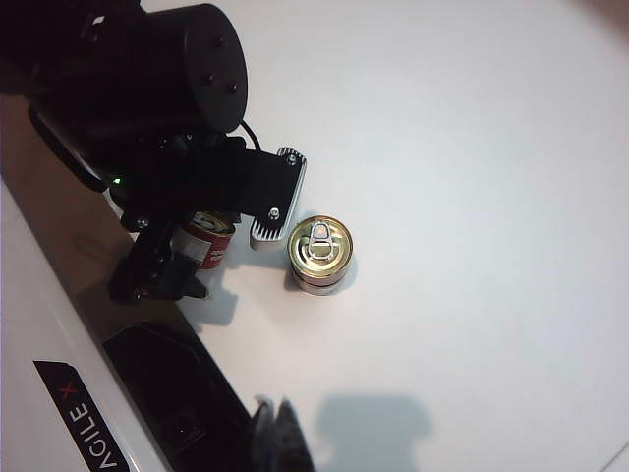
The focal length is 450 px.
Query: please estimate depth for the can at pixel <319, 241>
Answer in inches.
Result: Approximately 14.5 inches
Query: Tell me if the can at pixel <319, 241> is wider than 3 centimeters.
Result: Yes
